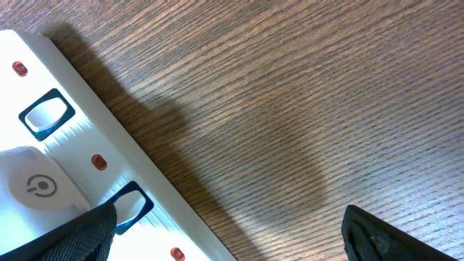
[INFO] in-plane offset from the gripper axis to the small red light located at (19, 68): left 0.095 m and up 0.052 m
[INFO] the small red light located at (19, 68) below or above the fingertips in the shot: above
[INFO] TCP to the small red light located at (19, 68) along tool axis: 0.035 m
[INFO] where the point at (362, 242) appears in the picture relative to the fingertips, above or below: below
